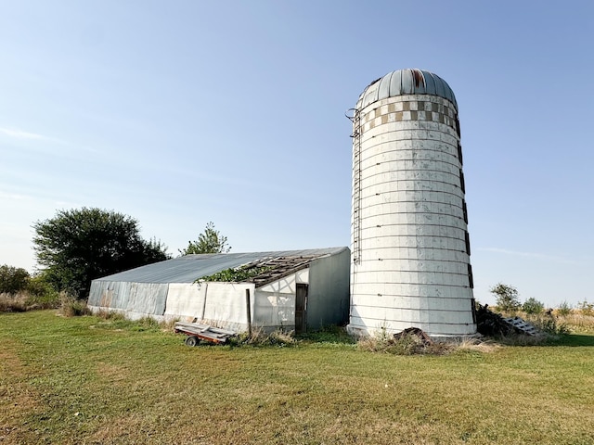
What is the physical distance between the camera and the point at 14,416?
21.7ft

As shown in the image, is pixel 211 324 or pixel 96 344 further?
pixel 211 324

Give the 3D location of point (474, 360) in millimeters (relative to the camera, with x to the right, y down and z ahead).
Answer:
(6487, 5030, 13016)

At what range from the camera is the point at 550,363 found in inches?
482

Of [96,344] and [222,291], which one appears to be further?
[222,291]

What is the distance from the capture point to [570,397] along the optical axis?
847 centimetres

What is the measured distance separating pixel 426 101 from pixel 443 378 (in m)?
13.5

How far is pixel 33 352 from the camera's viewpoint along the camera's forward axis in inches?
492

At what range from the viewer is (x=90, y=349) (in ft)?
43.3

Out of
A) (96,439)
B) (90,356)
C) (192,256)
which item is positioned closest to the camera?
(96,439)

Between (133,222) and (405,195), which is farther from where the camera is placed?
(133,222)

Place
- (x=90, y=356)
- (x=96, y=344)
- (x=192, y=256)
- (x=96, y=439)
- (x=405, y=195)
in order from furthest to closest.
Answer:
(x=192, y=256)
(x=405, y=195)
(x=96, y=344)
(x=90, y=356)
(x=96, y=439)

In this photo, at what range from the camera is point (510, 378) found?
1023 cm

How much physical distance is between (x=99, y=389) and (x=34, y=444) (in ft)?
9.26

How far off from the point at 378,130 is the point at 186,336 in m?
13.9

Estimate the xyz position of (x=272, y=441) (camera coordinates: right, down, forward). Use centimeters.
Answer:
(-40, 359, 584)

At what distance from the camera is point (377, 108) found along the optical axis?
1908cm

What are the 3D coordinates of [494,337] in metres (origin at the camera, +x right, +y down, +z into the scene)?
(9.84, 5.77, 17.80)

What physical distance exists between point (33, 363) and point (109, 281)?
19402 millimetres

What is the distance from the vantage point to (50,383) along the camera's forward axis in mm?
8797

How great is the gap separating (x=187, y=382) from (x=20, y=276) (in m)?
40.5

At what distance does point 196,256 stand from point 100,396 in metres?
29.4

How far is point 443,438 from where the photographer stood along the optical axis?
6.03 metres
